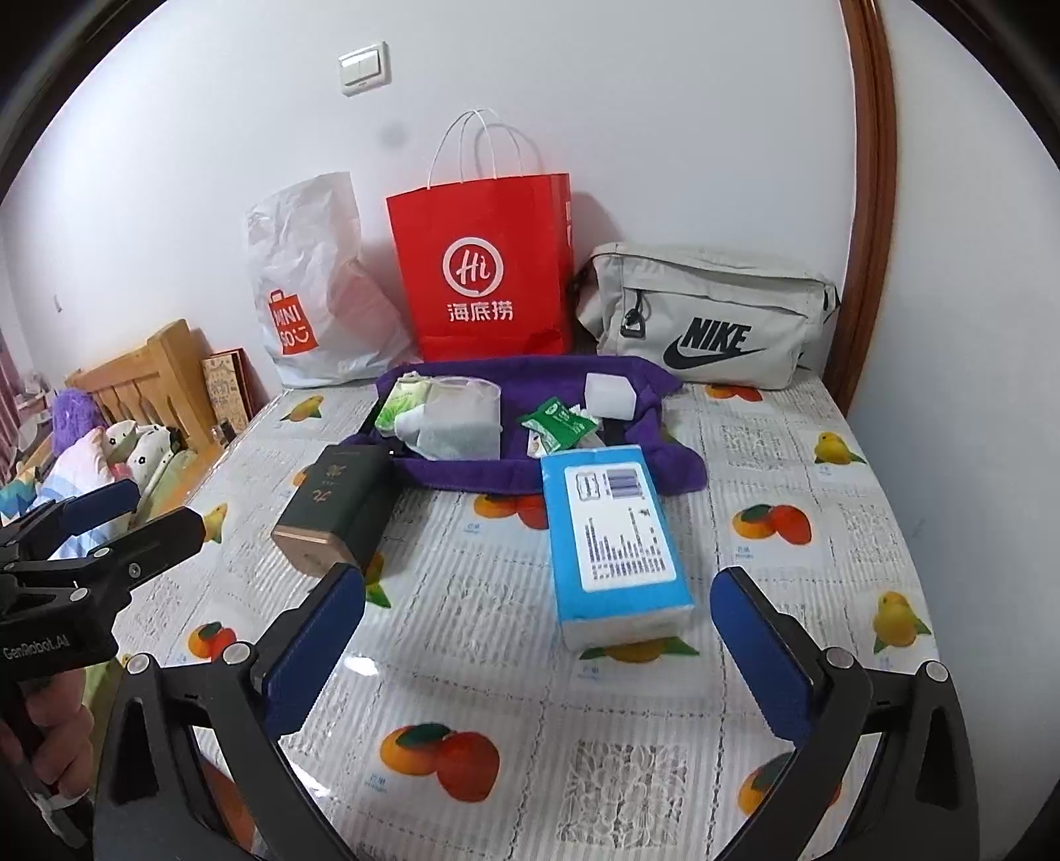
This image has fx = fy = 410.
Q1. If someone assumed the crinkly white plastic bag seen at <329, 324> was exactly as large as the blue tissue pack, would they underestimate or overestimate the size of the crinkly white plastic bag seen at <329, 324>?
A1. underestimate

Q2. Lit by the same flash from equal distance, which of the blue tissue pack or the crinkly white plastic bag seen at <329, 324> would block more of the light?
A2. the crinkly white plastic bag

